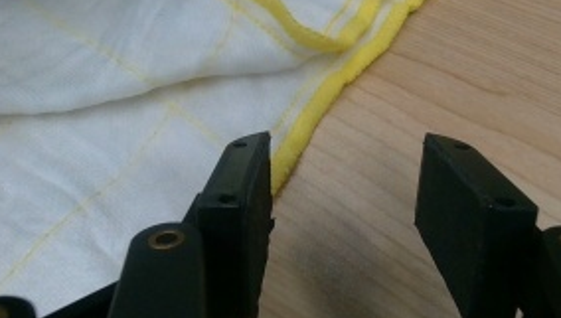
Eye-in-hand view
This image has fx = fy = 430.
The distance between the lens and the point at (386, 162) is 13.6 centimetres.
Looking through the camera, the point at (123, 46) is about 15.7 centimetres away.
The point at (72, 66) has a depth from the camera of 15.9 centimetres.
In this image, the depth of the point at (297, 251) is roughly 12.3 centimetres.
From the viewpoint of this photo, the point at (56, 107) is 15.3 centimetres away.
